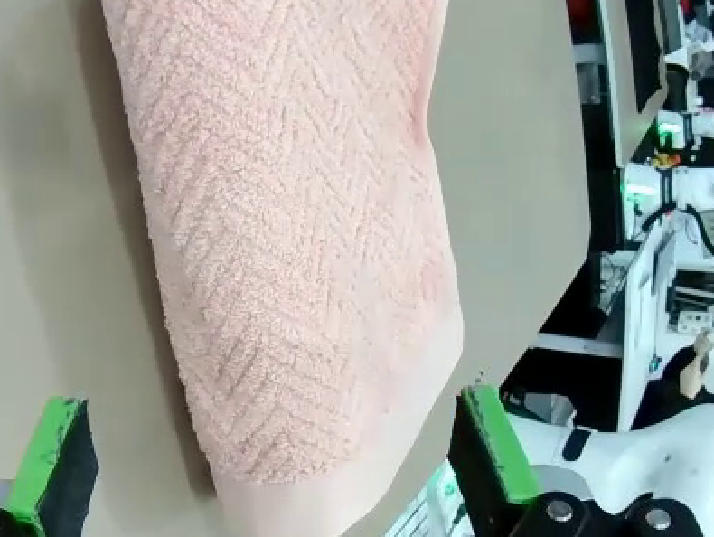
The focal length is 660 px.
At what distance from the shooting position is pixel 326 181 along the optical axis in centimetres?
26.2

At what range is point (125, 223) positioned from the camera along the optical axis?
25.6 centimetres

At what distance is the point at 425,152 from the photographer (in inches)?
13.74

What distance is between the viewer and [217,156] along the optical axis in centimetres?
21.8

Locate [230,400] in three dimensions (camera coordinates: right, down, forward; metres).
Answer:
(-0.048, 0.052, 0.250)

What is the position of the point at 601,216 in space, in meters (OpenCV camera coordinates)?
(0.665, -0.133, 1.699)

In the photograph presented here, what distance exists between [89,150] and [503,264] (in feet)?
1.443

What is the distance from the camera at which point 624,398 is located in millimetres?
1937

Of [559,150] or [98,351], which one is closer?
[98,351]

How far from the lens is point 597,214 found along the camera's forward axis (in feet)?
5.605

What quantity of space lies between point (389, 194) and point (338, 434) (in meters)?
0.116

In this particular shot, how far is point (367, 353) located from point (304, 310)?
51 millimetres

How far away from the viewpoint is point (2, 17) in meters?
0.200

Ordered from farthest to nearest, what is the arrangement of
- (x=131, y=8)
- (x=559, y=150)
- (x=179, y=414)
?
(x=559, y=150)
(x=179, y=414)
(x=131, y=8)

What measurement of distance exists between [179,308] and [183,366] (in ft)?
0.094

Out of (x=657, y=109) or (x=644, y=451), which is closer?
(x=644, y=451)

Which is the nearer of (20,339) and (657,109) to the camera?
(20,339)

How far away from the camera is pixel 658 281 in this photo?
7.076 feet

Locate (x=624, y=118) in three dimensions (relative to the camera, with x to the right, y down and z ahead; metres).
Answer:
(0.740, -0.395, 1.665)

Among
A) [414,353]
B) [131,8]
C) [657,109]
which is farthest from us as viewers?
[657,109]

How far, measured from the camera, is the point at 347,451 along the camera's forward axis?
0.272 metres

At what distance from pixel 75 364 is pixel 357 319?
119 mm

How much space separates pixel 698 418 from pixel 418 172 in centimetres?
65.5
